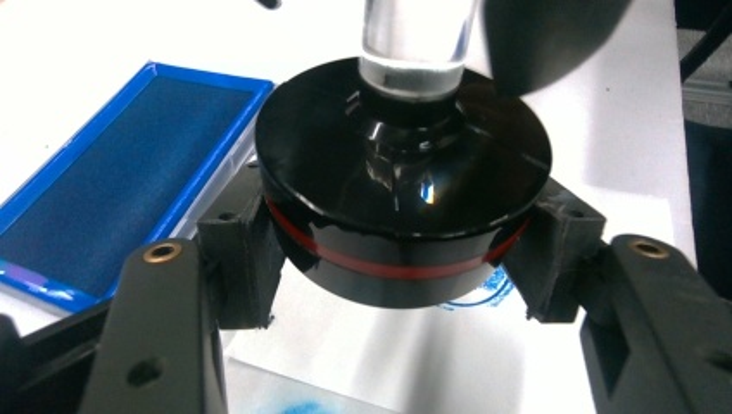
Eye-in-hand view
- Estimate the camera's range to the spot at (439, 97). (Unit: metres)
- About 0.062m.
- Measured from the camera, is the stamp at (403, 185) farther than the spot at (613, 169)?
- Nope.
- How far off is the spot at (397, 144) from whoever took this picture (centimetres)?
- About 6.4cm.
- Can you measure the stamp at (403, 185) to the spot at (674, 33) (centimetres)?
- About 23.7cm.
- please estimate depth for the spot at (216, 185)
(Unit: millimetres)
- About 171mm.
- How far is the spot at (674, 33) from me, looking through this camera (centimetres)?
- About 20.6cm.
